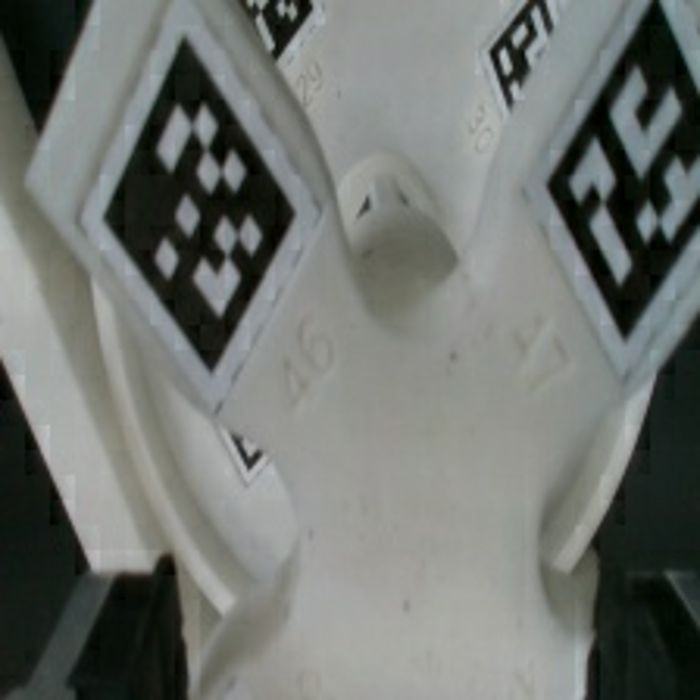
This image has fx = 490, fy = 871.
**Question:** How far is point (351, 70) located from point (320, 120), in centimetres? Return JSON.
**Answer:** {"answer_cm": 1.5}

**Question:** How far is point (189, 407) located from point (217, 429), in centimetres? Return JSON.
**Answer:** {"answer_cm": 1.2}

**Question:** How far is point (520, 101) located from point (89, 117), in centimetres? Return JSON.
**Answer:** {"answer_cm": 6.2}

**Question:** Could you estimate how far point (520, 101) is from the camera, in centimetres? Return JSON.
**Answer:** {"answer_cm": 7.3}

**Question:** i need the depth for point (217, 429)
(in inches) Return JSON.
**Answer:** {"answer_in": 7.8}

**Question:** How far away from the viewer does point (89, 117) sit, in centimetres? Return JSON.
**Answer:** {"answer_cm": 7.0}

